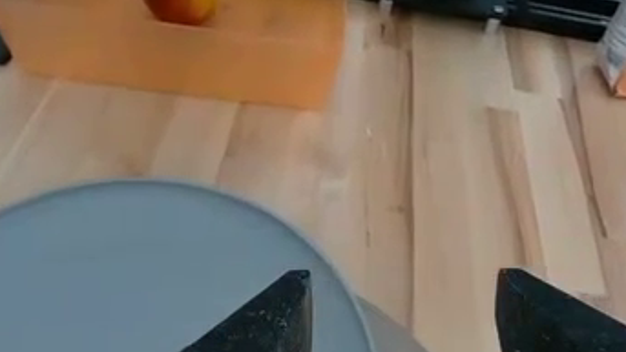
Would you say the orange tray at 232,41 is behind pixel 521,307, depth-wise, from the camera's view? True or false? True.
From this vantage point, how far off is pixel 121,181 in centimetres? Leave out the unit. 38.4
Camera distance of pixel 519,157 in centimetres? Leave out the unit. 46.0
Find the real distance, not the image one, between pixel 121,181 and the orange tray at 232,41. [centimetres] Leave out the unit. 12.5
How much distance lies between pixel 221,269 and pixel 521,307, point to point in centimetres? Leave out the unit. 28.4
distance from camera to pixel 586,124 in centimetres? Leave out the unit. 49.8
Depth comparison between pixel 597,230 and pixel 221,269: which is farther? pixel 597,230
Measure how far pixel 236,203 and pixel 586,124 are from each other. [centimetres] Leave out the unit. 31.4
